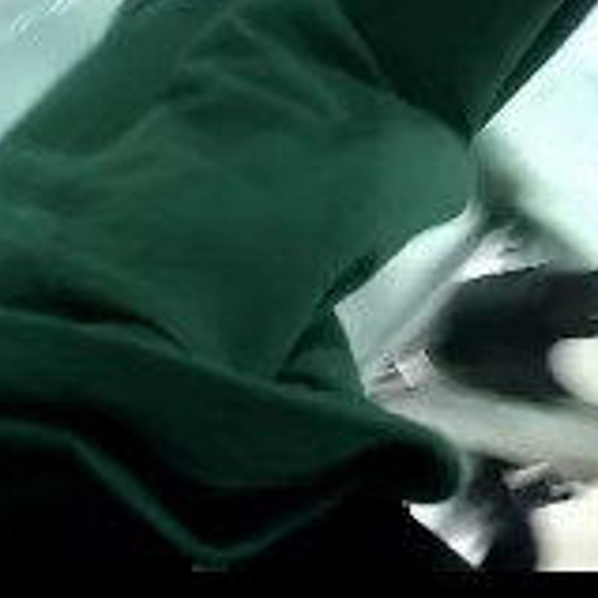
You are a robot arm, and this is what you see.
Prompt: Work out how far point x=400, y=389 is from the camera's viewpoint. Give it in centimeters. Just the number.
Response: 58.8

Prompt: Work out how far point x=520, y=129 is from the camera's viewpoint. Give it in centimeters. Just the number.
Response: 74.0

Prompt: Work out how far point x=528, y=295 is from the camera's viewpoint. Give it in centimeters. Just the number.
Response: 59.9

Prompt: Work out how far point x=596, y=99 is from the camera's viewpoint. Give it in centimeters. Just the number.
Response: 84.4

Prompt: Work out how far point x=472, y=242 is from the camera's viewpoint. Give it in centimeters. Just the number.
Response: 69.5

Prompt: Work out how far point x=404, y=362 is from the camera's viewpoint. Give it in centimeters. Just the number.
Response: 61.3

